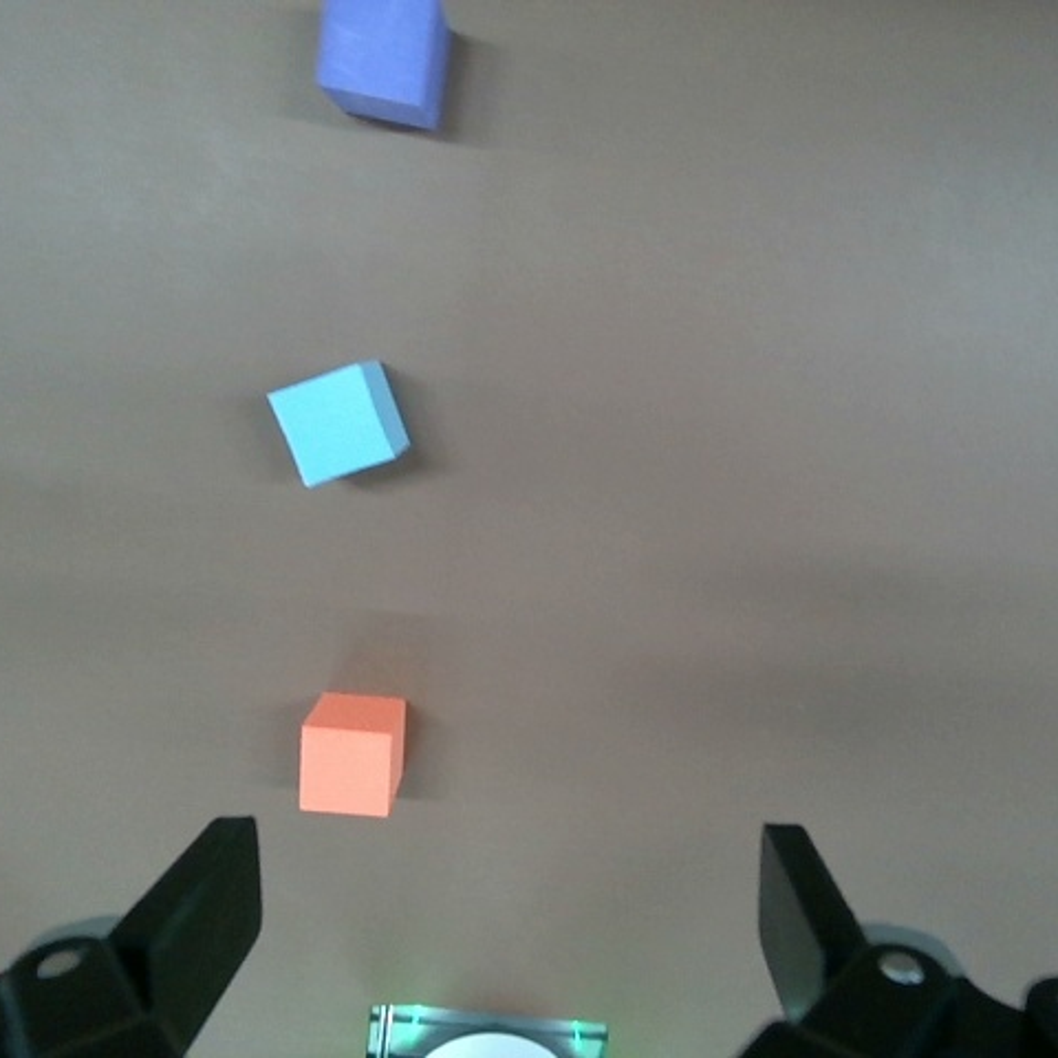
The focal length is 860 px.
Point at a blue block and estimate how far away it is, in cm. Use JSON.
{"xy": [340, 419], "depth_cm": 51.7}
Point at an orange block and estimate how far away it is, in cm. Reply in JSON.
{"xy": [351, 737], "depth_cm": 57.4}
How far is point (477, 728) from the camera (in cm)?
63.5
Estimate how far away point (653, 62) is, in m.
0.53
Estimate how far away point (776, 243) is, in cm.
56.1
